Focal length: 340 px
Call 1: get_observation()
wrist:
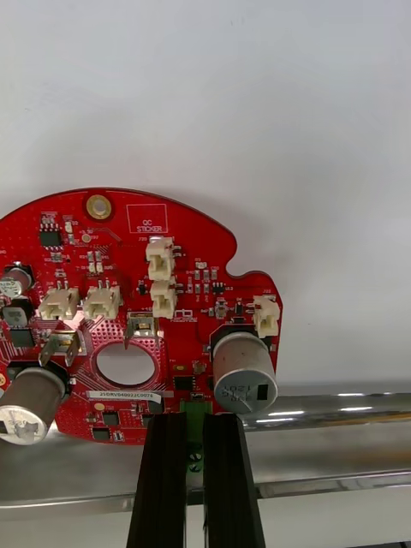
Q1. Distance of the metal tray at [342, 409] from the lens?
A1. I'd say 16.1cm.

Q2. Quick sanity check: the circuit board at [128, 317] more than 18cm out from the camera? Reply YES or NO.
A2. NO

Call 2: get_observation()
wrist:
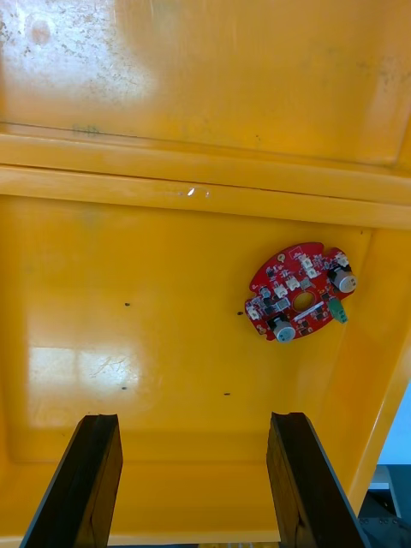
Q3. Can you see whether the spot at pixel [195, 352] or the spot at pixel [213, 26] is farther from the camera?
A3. The spot at pixel [195, 352] is further.

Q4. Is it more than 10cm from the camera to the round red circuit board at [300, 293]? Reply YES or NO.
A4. YES

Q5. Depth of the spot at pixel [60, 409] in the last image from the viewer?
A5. Close to 30.8cm.

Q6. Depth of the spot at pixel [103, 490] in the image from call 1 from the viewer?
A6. Approximately 12.7cm.

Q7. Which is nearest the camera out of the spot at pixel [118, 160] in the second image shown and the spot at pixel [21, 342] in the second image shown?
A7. It's the spot at pixel [118, 160] in the second image shown.

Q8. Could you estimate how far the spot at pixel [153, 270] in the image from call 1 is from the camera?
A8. Approximately 9.9cm.

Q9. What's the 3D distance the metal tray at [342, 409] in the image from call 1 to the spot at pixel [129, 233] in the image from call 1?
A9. Around 13.4cm, point to point.

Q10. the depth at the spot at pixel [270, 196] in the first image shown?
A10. 11.3cm.

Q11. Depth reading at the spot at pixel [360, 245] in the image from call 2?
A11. 27.5cm, roughly.

